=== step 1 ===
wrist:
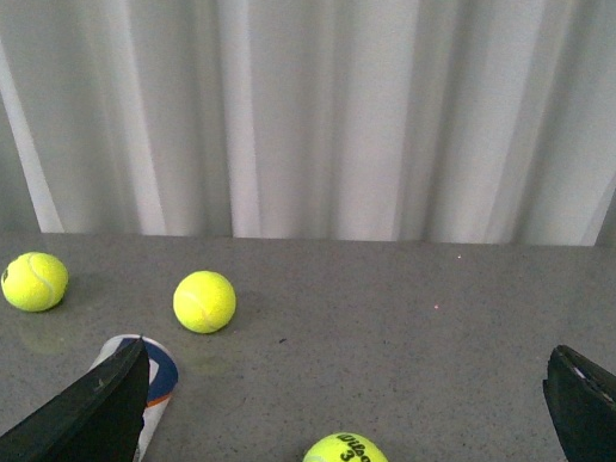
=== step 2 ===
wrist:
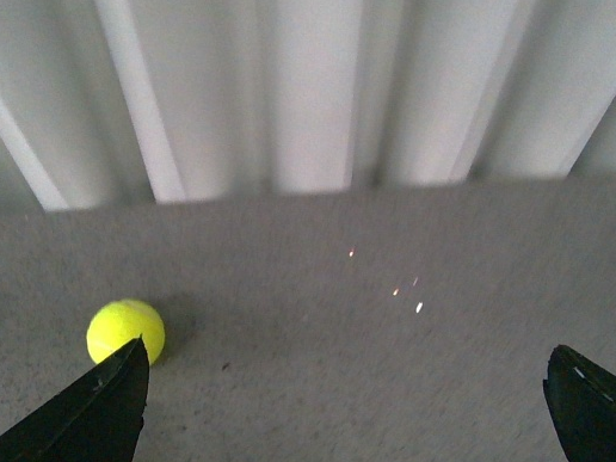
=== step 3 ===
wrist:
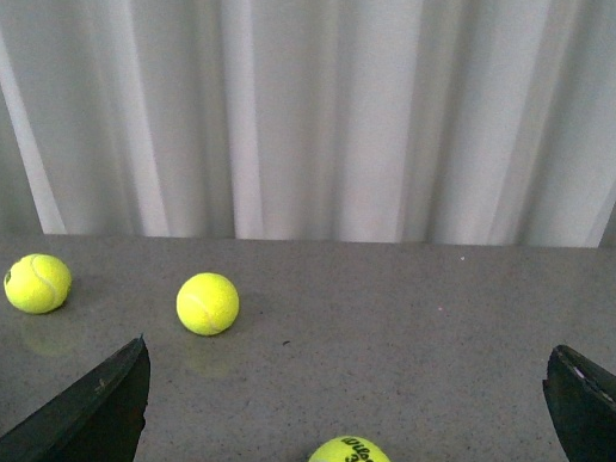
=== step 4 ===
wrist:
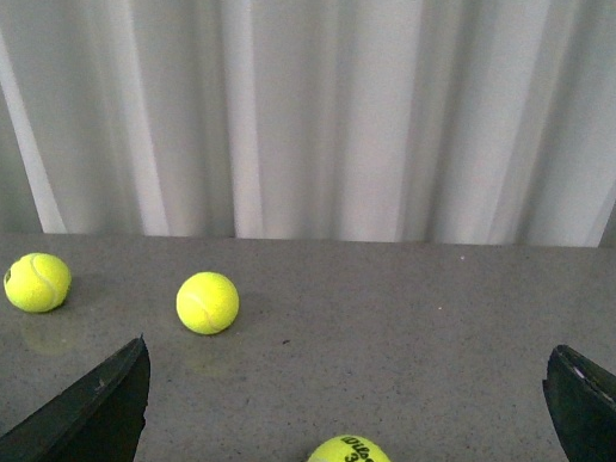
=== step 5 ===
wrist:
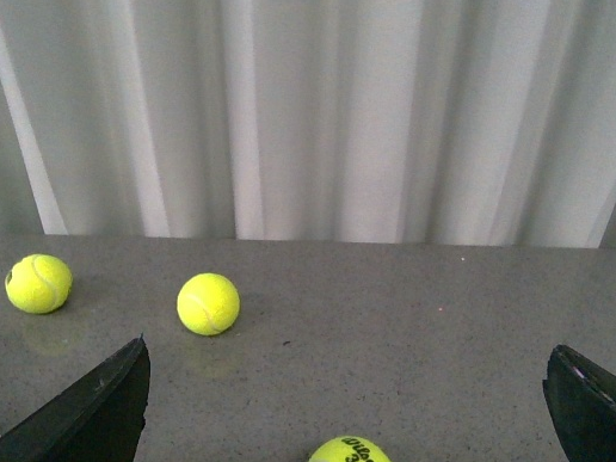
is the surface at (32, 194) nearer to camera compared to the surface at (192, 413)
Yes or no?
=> No.
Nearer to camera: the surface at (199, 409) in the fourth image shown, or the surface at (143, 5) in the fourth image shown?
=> I'd say the surface at (199, 409) in the fourth image shown.
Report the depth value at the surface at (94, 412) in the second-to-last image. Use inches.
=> That's 3.0 inches.
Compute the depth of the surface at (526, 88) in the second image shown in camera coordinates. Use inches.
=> Around 22.1 inches.
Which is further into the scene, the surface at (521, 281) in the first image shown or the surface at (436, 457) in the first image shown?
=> The surface at (521, 281) in the first image shown, it's more distant.
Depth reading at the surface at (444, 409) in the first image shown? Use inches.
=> The camera is 17.2 inches from the surface at (444, 409) in the first image shown.
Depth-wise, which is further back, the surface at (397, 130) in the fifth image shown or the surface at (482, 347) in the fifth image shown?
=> The surface at (397, 130) in the fifth image shown, by depth.
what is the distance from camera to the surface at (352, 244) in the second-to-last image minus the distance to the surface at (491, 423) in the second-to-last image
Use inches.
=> The surface at (352, 244) in the second-to-last image sits 11.2 inches further back.
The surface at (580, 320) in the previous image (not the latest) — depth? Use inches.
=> The camera is 22.2 inches from the surface at (580, 320) in the previous image (not the latest).
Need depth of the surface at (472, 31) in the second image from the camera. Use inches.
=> Depth: 18.7 inches.
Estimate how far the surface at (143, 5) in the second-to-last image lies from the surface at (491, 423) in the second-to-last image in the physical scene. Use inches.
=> Estimated: 22.7 inches.
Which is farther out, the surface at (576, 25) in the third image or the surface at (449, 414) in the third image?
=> The surface at (576, 25) in the third image is the more distant one.
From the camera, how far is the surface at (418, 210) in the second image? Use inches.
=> About 25.2 inches from the camera.
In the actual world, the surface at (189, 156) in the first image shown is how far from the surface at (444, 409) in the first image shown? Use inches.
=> My estimate is 18.4 inches.
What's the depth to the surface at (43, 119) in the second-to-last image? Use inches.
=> Roughly 24.6 inches.
